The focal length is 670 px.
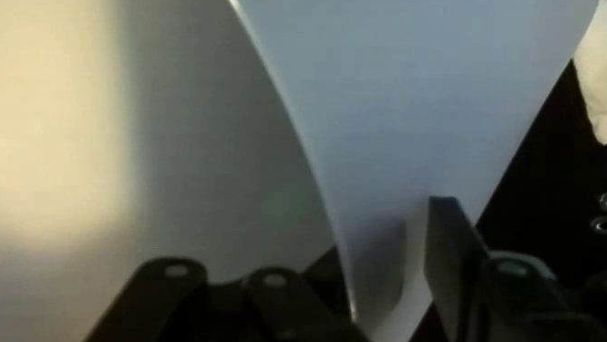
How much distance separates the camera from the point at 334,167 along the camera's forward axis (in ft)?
0.432

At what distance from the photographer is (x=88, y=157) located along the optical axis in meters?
0.245

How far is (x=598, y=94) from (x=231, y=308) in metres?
0.457

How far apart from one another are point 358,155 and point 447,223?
2.9cm

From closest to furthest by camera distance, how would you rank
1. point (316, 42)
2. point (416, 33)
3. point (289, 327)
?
point (289, 327) < point (316, 42) < point (416, 33)

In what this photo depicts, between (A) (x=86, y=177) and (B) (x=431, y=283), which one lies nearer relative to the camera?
(B) (x=431, y=283)

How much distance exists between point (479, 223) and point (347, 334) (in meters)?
0.479

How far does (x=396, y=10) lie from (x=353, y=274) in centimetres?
6.1

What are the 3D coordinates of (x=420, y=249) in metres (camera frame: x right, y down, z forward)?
(0.028, 0.019, 0.161)

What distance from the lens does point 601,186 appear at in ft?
1.835

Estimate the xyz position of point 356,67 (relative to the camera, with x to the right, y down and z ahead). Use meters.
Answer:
(0.011, -0.022, 0.139)

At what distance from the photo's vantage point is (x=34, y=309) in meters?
0.243

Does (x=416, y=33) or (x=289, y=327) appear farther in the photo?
(x=416, y=33)

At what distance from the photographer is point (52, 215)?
0.811ft

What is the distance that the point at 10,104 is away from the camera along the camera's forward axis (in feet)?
0.777

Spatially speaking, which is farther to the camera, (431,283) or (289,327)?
(431,283)

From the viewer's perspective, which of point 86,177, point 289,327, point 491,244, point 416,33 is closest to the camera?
point 289,327

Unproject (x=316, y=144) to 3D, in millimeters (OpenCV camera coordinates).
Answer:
(2, -5, 127)

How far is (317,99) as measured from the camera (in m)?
0.129

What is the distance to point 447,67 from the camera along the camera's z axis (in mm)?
167

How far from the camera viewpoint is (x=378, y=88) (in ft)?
0.476

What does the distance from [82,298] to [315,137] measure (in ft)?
0.506
